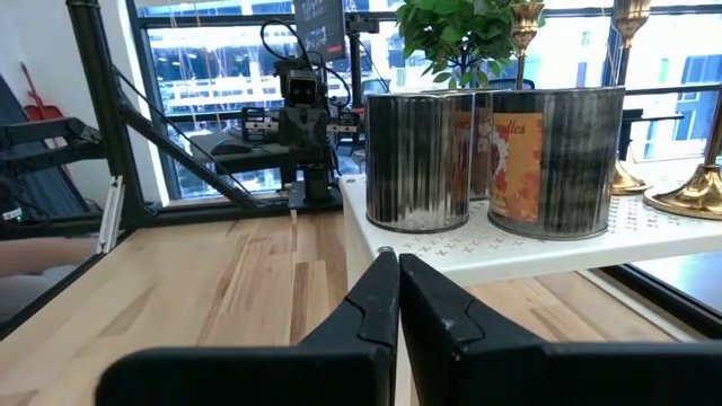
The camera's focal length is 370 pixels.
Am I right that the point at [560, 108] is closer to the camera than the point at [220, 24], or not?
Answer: yep
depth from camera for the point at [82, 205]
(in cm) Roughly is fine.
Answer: 293
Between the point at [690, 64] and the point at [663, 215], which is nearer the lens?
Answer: point at [663, 215]
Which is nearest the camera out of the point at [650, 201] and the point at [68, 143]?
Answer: point at [650, 201]
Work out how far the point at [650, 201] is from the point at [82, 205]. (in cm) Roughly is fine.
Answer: 367
